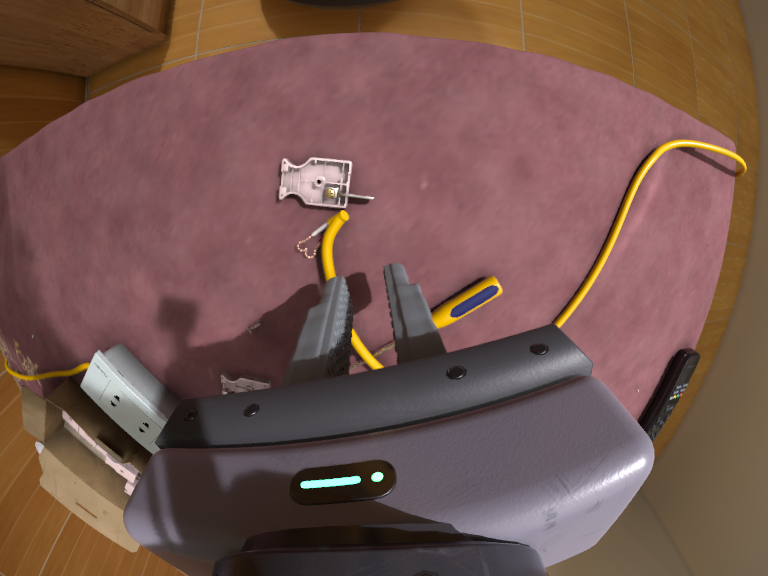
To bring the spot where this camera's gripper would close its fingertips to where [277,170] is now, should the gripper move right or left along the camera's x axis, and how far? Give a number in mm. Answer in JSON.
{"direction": "left", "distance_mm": 60}

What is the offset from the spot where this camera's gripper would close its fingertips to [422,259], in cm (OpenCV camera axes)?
(3.6, -2.0, 3.0)

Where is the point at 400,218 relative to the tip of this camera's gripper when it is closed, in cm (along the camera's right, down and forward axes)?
(2.0, -4.6, 1.8)

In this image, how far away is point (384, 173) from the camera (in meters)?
0.192

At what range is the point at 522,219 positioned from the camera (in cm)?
20.8

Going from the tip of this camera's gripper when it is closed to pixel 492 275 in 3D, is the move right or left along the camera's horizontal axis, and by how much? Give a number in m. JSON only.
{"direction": "right", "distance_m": 0.086}

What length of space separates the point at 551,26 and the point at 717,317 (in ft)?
5.202

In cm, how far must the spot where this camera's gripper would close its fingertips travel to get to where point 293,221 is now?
6.9

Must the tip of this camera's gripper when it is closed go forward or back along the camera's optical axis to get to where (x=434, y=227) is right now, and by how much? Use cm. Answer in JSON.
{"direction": "forward", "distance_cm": 2.2}

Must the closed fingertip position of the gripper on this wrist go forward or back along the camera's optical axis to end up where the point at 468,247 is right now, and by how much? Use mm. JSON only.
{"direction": "forward", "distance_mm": 28}

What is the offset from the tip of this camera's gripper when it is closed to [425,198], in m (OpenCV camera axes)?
(0.037, -0.059, 0.014)

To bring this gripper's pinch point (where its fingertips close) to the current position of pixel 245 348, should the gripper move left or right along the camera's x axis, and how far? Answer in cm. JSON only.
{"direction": "left", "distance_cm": 10.2}

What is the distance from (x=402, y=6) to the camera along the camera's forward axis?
0.521 m

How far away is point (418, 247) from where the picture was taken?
0.212 metres

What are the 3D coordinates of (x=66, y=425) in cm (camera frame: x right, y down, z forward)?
(-48.7, 21.1, 26.9)

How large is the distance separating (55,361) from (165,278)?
260mm

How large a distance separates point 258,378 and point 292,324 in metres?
0.062

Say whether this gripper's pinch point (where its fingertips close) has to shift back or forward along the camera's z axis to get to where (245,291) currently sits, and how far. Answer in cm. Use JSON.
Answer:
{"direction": "forward", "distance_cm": 3.0}

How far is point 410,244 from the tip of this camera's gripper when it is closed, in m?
0.048

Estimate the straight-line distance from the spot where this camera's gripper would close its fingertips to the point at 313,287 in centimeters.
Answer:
5.2
